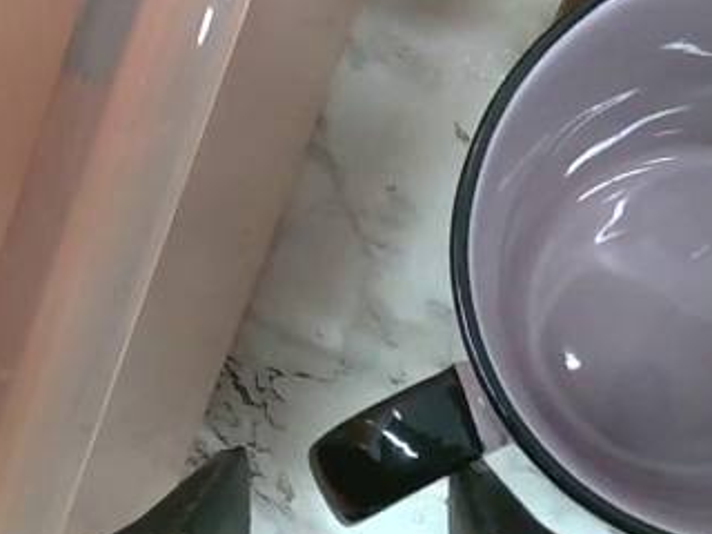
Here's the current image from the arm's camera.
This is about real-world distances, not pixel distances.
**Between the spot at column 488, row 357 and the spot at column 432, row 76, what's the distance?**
It's about 4.7in.

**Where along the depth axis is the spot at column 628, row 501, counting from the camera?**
Around 4.8in.

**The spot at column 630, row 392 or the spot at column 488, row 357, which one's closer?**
The spot at column 488, row 357, by the look of it.

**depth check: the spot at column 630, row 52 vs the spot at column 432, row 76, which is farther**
Farther: the spot at column 432, row 76

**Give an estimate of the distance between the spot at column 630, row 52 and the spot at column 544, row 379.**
They're about 2.9in apart.

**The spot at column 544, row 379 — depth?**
I'd estimate 7.3in.

